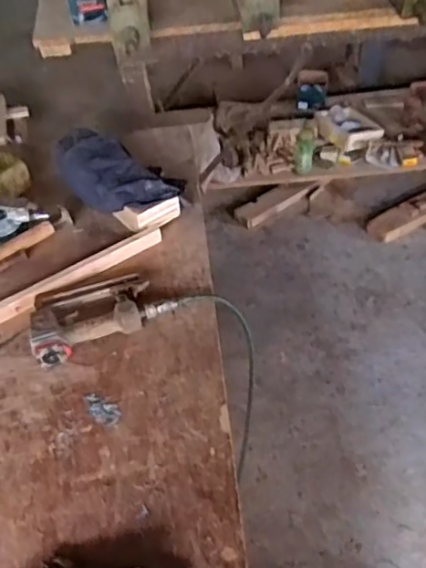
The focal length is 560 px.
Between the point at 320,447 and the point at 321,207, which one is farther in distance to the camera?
the point at 321,207

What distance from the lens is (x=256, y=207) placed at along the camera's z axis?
235.1 cm

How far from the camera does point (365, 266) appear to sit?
83.43 inches

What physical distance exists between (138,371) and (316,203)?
5.044ft

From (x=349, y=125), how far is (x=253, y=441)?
131.7cm

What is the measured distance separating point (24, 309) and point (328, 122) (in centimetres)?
160.8

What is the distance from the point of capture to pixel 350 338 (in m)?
1.90

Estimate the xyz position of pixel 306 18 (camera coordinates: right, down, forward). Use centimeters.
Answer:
(26.8, -73.4, 179.6)

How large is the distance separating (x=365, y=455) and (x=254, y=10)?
49.74 inches

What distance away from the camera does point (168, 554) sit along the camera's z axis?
0.72m

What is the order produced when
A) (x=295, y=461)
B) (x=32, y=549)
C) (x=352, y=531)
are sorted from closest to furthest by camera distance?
(x=32, y=549)
(x=352, y=531)
(x=295, y=461)

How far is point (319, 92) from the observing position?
8.327 ft

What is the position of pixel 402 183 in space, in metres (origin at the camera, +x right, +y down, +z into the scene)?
(0.721, -0.362, 2.238)

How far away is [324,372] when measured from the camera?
1790 mm

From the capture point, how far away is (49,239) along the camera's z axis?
3.898ft

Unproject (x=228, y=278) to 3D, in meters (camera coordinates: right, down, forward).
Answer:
(0.058, -0.006, 2.134)

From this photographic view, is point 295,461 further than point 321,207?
No

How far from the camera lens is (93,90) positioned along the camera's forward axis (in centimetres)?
279.2

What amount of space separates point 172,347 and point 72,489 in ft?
1.00

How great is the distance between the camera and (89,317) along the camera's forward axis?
101.0 centimetres

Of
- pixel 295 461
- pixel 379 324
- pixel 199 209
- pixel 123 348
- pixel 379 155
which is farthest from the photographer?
pixel 379 155

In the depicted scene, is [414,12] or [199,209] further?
[414,12]

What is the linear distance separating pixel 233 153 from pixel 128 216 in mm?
1139
